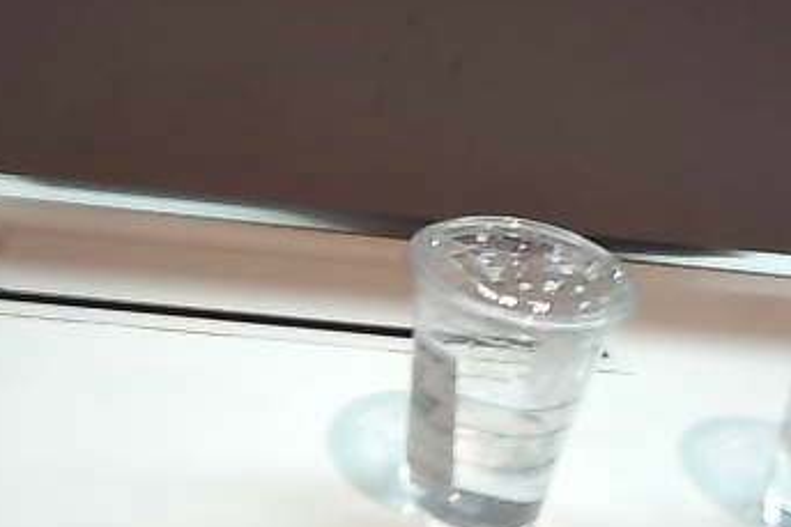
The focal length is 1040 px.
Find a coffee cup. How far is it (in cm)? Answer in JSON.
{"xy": [511, 376], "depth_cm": 41.7}
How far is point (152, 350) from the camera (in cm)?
58.0
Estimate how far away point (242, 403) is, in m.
0.544
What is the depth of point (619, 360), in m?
0.635
